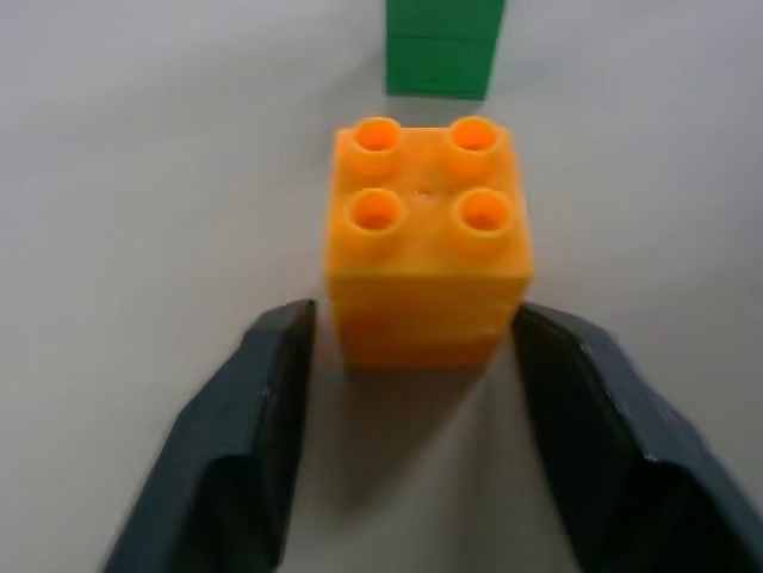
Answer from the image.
### the green brick near <425, 66> how wide
(Unit: millimetres) A rough figure will do. Answer in JSON.
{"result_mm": 17}

### Length of the green brick near <425, 66> (longest side) in millimetres? A rough figure will do. Answer in JSON.
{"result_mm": 30}

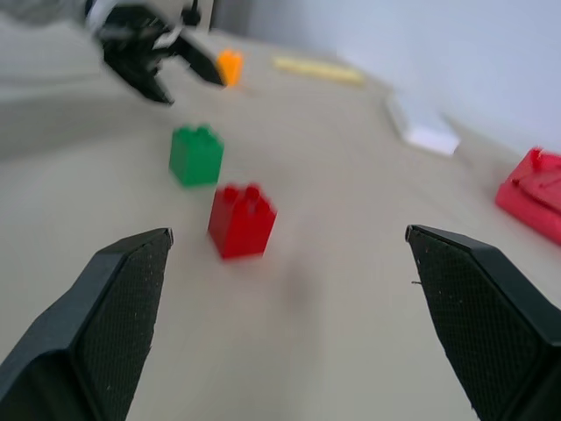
### the red cube near <242, 215> how wide
(Unit: millimetres) A rough figure will do. Answer in JSON.
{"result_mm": 44}

